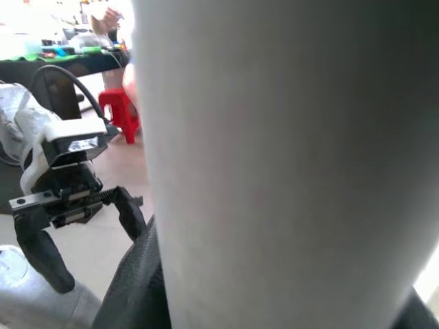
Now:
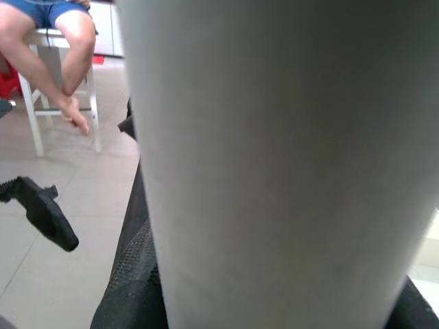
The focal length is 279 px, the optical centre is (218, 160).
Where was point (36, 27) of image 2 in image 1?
hidden
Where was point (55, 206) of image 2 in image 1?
[139, 213]
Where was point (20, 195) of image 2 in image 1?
[116, 201]
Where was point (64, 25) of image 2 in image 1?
hidden
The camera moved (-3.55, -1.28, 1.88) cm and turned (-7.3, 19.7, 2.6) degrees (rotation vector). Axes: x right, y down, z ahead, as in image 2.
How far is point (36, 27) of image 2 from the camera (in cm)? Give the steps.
Same point in image 1: hidden, so can't triangulate
Depth: about 111.0 cm
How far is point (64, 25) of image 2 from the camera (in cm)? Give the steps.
Same point in image 1: hidden, so can't triangulate
Depth: about 112.9 cm
